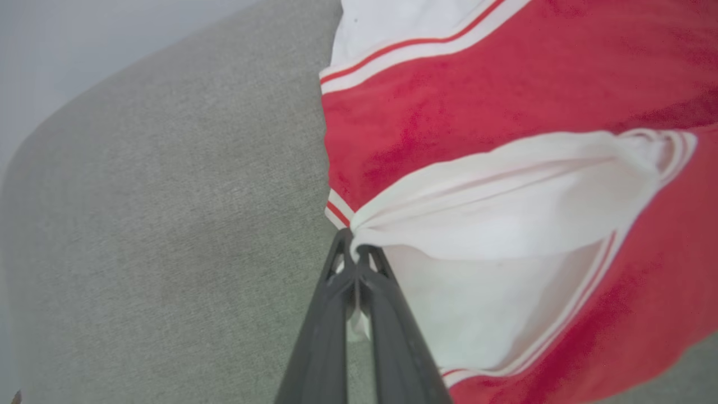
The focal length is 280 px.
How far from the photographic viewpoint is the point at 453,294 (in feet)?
0.475

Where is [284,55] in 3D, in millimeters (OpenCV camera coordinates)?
(-58, -112, 222)

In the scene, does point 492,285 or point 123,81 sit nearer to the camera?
point 492,285

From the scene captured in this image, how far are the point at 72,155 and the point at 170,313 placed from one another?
7.10 inches

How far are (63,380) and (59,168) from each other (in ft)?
0.584

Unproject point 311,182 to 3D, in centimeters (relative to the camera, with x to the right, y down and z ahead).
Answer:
(-3.1, -0.8, 19.1)

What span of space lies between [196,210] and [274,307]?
0.300 ft

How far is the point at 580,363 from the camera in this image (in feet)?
0.428

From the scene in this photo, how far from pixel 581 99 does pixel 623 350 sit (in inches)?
5.36

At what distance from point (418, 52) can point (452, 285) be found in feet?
0.496

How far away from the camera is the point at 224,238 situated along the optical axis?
7.56 inches

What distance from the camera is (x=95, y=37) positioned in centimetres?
34.2

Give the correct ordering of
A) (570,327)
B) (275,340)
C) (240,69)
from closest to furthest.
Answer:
(570,327) < (275,340) < (240,69)

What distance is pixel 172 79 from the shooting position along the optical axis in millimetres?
235

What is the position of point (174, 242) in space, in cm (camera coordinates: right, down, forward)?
(-13.2, 3.5, 19.8)

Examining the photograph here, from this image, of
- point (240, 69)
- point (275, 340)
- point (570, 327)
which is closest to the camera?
point (570, 327)

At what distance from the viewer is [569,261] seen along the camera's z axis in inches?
5.53

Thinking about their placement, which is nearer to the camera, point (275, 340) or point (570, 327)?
point (570, 327)

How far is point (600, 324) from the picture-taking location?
0.132 meters

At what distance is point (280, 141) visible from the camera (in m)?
0.203

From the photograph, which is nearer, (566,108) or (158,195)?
(566,108)

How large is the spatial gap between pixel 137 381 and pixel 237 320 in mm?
89

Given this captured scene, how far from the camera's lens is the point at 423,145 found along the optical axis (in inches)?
6.73
